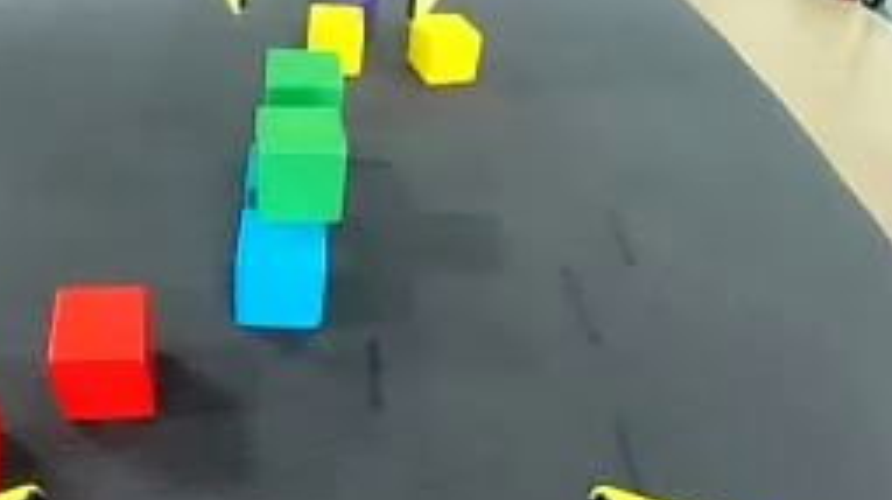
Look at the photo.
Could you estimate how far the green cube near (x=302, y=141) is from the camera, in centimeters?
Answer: 24.6 cm.
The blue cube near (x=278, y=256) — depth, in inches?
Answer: 9.7 in.
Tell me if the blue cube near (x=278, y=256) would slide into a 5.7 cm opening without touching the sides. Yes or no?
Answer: Yes.
